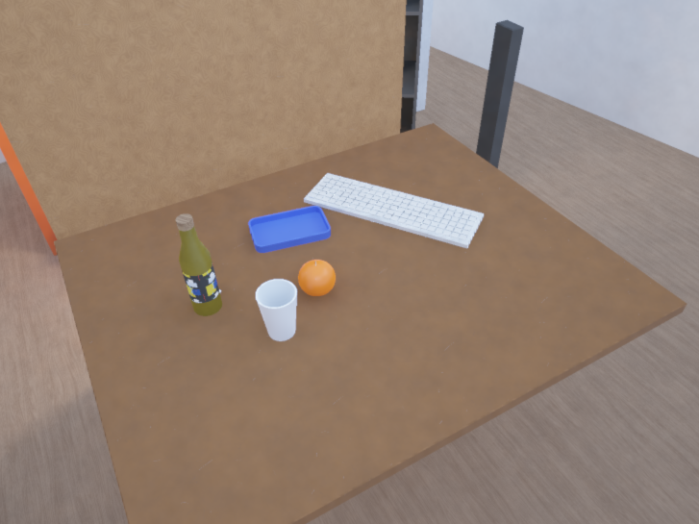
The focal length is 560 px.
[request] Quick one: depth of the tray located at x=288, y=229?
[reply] 1.4 m.
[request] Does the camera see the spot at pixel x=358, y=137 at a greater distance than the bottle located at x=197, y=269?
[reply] Yep.
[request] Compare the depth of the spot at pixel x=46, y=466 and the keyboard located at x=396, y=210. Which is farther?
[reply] The spot at pixel x=46, y=466.
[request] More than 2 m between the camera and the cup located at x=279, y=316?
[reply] Nope.
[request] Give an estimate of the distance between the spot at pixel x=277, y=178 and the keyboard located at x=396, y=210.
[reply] 0.4 m.
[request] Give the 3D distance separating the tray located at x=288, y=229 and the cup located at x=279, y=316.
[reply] 0.4 m.
